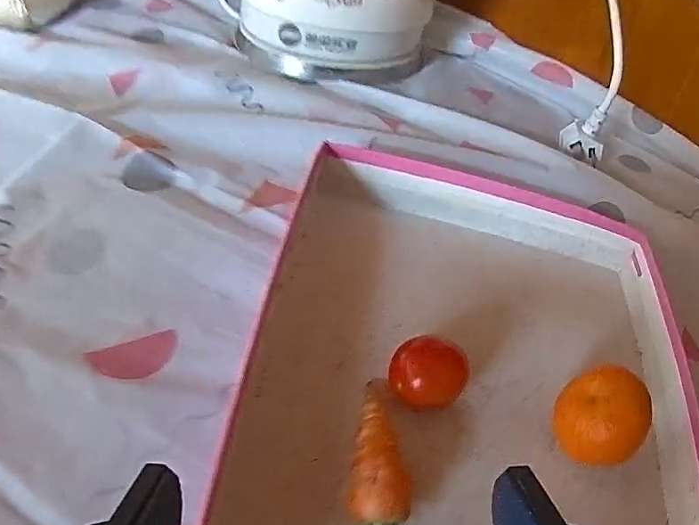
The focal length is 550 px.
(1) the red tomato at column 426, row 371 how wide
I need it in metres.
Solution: 0.03 metres.
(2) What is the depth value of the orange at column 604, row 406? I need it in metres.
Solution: 0.18 metres.
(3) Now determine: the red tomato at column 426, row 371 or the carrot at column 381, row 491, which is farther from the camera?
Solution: The red tomato.
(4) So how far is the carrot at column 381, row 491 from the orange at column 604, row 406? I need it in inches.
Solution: 4 inches.
